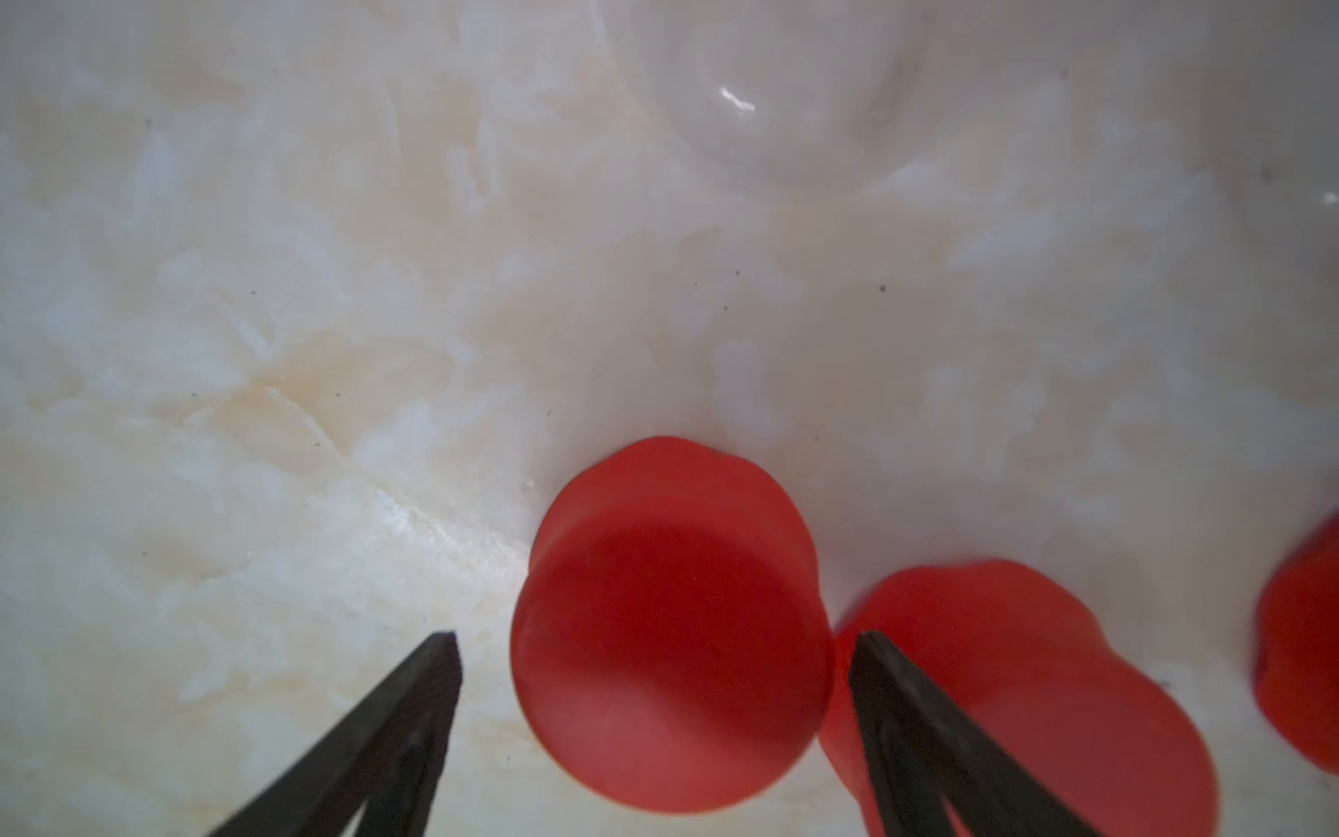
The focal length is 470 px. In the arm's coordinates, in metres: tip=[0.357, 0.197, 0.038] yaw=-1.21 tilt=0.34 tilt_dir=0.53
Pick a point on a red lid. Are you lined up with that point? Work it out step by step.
Red lid: pixel (667, 581)
Going straight down, the gripper lands at: (657, 668)
Error right in the picture ≈ 0.002 m
Error up in the picture ≈ 0.022 m
Picture right, in the arm's axes = (cos(yaw), sin(yaw)) = (cos(-1.21), sin(-1.21)) = (0.353, -0.936)
Picture up, in the arm's axes = (-sin(yaw), cos(yaw)) = (0.936, 0.353)
Move = error right · picture right + error up · picture up = 0.002 · (0.353, -0.936) + 0.022 · (0.936, 0.353) = (0.021, 0.006) m
Target = tip + move = (0.357, 0.197) + (0.021, 0.006) = (0.378, 0.203) m
Length of the move = √(0.021² + 0.006²) = 0.022 m
Lined up (within 0.02 m)? 0.022 ≥ 0.02, so no
